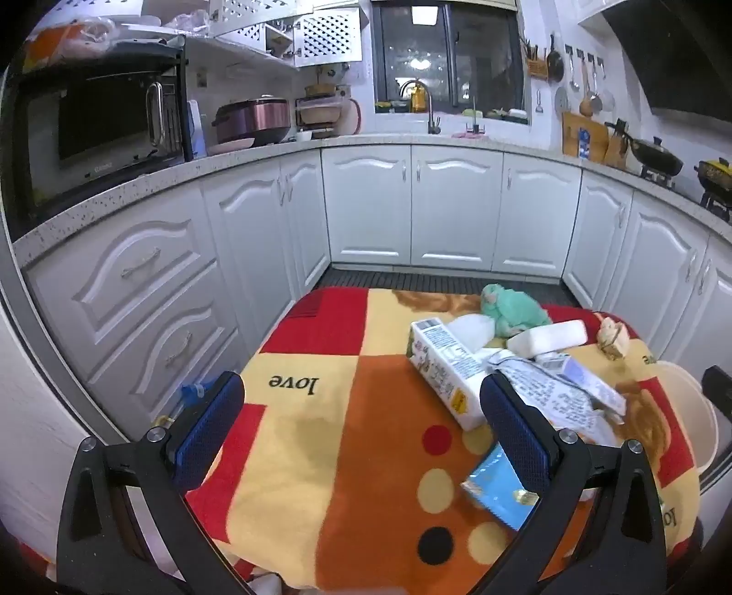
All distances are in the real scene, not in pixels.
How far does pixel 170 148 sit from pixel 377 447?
30.38 inches

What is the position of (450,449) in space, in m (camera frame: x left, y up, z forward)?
(-0.075, -0.127, 0.207)

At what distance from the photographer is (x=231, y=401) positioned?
9.4 centimetres

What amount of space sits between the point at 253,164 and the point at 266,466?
0.81 meters

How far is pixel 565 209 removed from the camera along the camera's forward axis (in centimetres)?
114.9

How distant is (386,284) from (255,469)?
131.8 cm

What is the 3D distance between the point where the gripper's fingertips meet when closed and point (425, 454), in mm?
132

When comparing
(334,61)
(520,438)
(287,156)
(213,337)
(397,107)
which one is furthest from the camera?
(397,107)

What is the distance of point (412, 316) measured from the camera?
374mm

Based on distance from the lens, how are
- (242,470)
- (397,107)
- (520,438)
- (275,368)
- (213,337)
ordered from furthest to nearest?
(397,107), (213,337), (275,368), (242,470), (520,438)

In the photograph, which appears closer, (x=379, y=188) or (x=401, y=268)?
(x=379, y=188)

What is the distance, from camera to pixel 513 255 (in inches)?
53.70

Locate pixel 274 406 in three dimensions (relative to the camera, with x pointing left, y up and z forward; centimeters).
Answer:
(8.8, -10.6, 25.7)

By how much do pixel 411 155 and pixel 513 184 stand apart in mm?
524

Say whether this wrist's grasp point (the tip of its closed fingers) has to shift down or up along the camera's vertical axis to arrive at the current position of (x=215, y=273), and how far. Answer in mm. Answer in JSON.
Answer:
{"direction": "up", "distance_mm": 99}

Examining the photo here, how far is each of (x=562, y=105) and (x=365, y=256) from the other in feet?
5.27

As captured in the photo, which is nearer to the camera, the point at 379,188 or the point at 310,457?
the point at 310,457

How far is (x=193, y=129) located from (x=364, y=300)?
2.786ft

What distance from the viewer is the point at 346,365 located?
304 millimetres

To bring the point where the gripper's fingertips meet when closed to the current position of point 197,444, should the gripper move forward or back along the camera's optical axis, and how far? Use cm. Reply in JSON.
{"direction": "back", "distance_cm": 6.4}

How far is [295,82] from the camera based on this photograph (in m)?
1.37

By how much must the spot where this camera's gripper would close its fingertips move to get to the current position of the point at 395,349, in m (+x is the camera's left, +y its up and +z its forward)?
(-0.038, -0.023, 0.190)

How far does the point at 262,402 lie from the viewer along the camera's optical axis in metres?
0.26

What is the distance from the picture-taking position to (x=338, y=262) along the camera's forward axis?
1.61 meters

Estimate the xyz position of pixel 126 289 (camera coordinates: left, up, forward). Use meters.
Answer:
(0.423, 0.018, 0.375)

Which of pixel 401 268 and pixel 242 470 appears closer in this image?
pixel 242 470

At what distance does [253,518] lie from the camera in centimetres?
15.6
